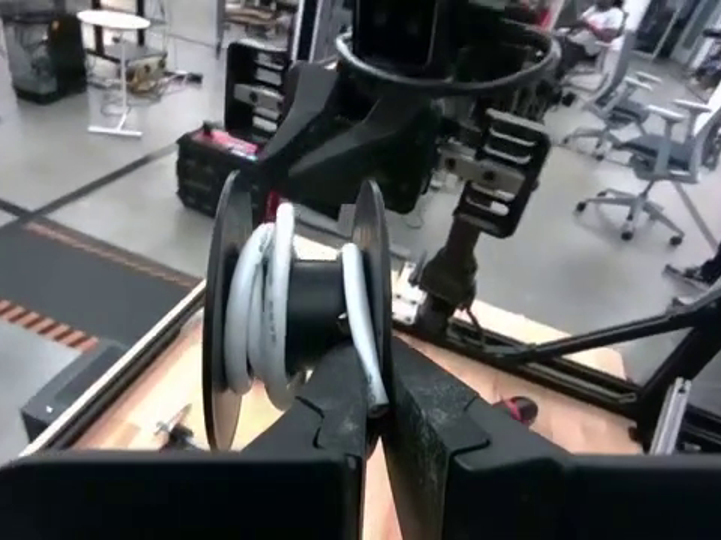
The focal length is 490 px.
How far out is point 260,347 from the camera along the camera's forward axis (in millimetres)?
105

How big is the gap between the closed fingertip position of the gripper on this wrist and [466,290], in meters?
0.709

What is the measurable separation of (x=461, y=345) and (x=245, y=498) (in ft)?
2.859

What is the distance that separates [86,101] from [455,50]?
4.254 meters

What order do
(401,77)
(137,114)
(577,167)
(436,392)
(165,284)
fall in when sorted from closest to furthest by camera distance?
(436,392) < (401,77) < (165,284) < (137,114) < (577,167)

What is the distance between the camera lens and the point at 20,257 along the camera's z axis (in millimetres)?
2053

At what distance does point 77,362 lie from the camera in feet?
3.371

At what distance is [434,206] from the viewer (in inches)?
134.15

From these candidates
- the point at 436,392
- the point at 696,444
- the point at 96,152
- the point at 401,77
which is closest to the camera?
the point at 436,392

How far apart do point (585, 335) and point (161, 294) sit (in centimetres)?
174.8

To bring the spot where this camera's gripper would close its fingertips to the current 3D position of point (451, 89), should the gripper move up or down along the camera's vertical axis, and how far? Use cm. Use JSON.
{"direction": "up", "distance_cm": 10.8}

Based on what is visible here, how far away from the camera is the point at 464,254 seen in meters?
0.754

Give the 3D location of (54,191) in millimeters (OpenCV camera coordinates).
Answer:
(-1682, -434, 2550)

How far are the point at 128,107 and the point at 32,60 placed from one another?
707 mm

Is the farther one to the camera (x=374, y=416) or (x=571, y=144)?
(x=571, y=144)

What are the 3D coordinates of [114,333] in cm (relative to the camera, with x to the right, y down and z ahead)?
(-95.1, 24.7, 181.1)

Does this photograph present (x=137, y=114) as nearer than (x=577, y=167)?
Yes

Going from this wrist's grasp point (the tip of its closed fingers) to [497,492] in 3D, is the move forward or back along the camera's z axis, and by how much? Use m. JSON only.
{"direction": "back", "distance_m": 0.062}

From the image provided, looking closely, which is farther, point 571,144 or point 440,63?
point 571,144

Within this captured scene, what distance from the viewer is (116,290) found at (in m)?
2.015

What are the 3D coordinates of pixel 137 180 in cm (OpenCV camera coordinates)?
(-134.7, -53.9, 284.1)

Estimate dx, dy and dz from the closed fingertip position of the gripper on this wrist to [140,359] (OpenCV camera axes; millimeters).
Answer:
(-326, 111, 580)

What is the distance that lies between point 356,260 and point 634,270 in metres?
3.535

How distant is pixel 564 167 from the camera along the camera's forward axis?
467.4cm

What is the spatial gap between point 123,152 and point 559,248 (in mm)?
2934

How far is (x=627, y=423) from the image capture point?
2.745ft

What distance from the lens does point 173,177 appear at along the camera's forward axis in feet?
9.744
